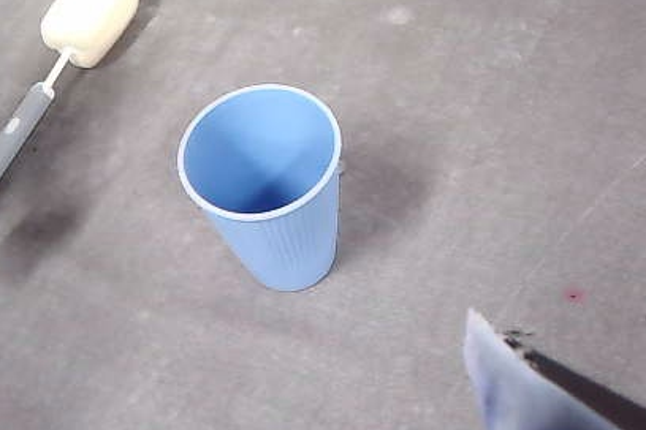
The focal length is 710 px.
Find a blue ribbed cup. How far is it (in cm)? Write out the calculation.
Pixel: (258, 152)
Opposite edges: (253, 276), (262, 86)
Size in pixels = sqrt((262 - 253)**2 + (276 - 86)**2) = 190 px
True size ~ 10.7 cm
Depth = focal length * true size / size in pixels = 710 * 10.7 / 190 = 40.0 cm
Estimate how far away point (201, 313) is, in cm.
42.9
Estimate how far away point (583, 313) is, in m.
0.380
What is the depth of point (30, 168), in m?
0.522
